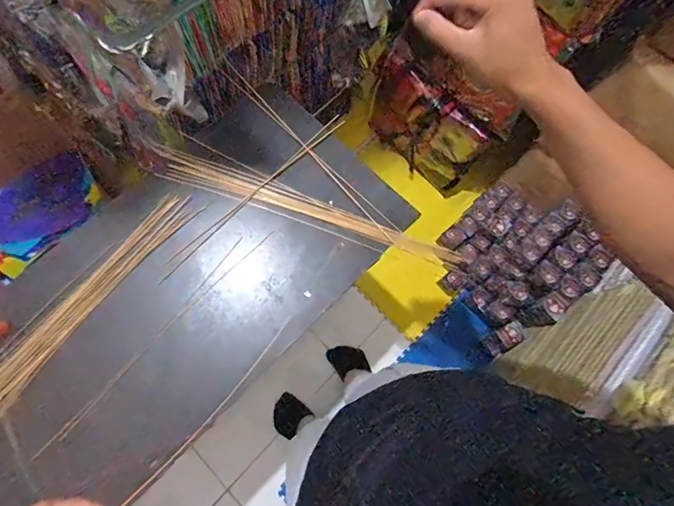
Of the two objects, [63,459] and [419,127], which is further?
[419,127]

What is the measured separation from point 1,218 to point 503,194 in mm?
1597

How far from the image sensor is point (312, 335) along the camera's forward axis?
4.707 feet

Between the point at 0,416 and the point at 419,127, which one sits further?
the point at 419,127

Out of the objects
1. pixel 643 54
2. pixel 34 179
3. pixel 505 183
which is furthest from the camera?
pixel 505 183

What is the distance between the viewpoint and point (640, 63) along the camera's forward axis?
3.111ft

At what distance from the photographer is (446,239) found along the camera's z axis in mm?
1468

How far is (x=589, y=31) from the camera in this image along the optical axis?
87.5 centimetres

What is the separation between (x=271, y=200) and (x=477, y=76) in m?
0.412

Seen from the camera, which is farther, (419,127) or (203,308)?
(419,127)

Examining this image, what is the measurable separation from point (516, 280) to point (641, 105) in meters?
0.561

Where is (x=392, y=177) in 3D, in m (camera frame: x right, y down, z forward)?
(0.202, -0.295, 1.637)

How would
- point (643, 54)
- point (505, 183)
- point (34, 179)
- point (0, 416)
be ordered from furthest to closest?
point (505, 183), point (34, 179), point (643, 54), point (0, 416)

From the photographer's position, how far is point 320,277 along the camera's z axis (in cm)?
72.6

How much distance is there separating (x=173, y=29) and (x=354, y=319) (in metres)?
1.054

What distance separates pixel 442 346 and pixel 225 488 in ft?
2.623

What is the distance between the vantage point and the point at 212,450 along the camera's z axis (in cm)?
131.5

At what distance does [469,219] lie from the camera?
1.438 m

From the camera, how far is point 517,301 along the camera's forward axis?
53.83 inches

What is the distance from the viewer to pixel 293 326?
700 millimetres

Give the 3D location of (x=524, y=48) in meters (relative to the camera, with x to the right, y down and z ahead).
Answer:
(0.175, -0.195, 0.409)

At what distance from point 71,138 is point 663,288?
1408 millimetres

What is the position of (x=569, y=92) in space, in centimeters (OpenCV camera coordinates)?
(21.5, -15.2, 41.3)
